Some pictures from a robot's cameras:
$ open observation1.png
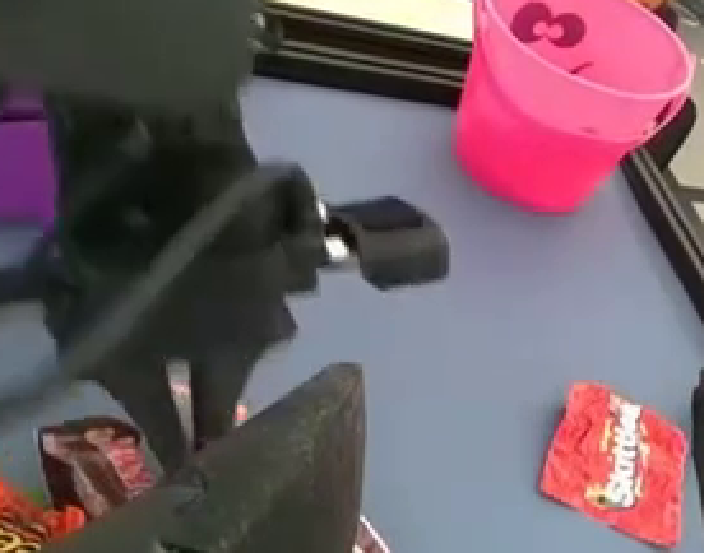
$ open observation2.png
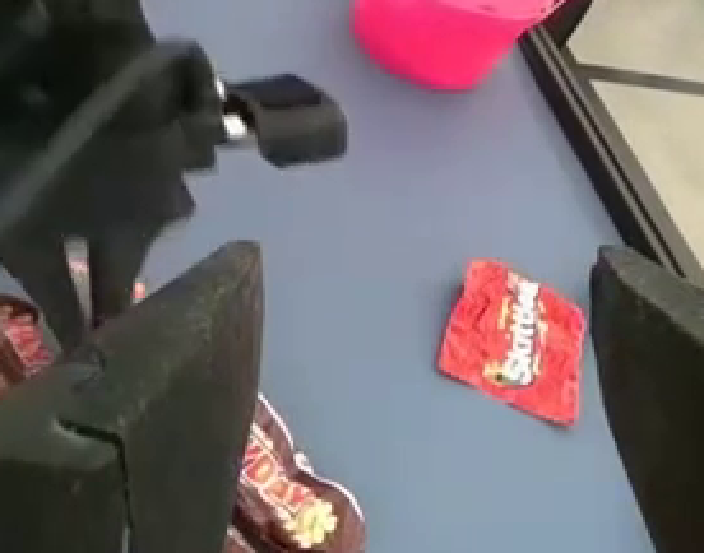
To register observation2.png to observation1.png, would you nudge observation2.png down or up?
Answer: down
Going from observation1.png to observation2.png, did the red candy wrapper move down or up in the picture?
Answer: up
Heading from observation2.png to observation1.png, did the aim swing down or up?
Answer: up
